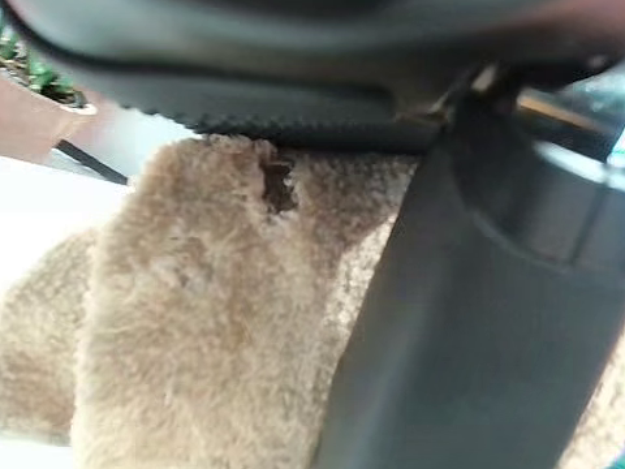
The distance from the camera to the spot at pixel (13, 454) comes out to nineteen centimetres.
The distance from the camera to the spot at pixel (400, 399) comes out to six centimetres.
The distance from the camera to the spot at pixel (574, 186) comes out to five centimetres.
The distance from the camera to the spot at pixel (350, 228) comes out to eight centimetres.
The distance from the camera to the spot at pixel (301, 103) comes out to six centimetres.
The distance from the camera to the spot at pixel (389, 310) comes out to six centimetres.
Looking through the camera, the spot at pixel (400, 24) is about five centimetres away.
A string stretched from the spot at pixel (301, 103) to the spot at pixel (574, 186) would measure four centimetres.
